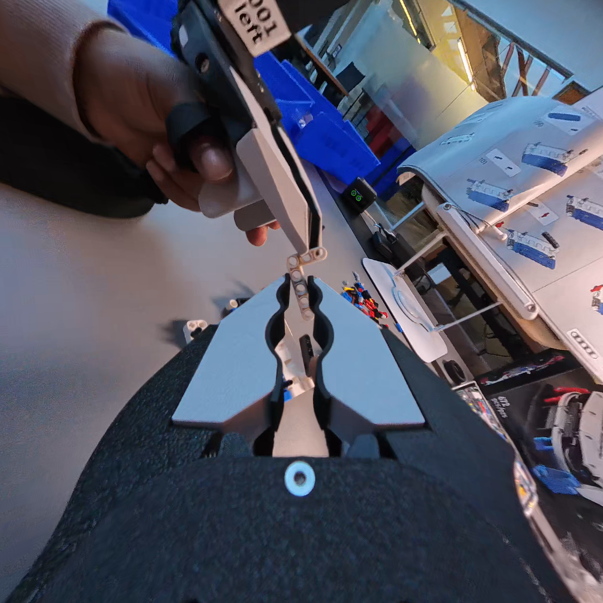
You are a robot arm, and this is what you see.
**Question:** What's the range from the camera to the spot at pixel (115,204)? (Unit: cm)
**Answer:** 19.7

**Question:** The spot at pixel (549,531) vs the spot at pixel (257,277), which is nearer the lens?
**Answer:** spot at pixel (257,277)

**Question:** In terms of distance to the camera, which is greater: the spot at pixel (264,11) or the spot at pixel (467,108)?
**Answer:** spot at pixel (467,108)

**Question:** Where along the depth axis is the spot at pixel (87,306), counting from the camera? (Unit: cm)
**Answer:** 15.7

